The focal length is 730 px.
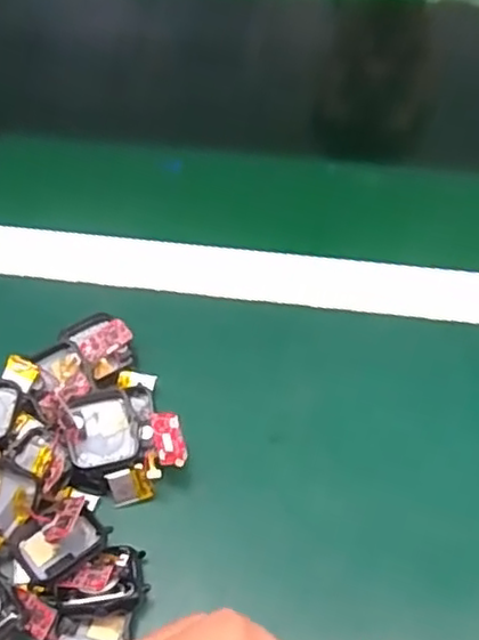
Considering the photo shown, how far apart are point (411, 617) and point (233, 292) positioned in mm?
220

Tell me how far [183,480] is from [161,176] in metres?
1.031

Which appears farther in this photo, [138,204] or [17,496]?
[138,204]

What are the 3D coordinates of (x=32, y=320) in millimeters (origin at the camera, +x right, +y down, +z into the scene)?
(-131, 1, 458)

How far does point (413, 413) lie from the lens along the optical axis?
41.6 cm

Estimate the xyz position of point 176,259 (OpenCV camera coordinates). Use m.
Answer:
(-0.042, -0.037, 0.485)

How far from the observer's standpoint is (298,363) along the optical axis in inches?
17.19

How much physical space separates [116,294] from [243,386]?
0.105 metres

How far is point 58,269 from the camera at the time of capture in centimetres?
47.6

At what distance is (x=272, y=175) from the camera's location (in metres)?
1.222

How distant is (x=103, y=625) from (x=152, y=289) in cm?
21.8

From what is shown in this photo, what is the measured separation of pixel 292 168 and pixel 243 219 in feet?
0.371

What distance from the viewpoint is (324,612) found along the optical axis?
14.24 inches

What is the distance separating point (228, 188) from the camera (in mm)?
1264

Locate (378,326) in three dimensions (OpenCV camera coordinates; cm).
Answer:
(8.0, 0.7, 45.3)

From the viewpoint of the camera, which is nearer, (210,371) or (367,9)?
(210,371)

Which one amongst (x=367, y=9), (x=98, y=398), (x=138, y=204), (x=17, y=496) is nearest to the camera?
(x=17, y=496)

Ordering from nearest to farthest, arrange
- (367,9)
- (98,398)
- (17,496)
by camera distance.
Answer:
1. (17,496)
2. (98,398)
3. (367,9)

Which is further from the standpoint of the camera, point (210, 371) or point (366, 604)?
point (210, 371)

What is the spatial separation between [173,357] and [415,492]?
156mm

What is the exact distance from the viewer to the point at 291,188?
3.963 ft

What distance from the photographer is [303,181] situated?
3.931ft

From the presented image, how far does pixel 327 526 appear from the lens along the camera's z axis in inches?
15.17
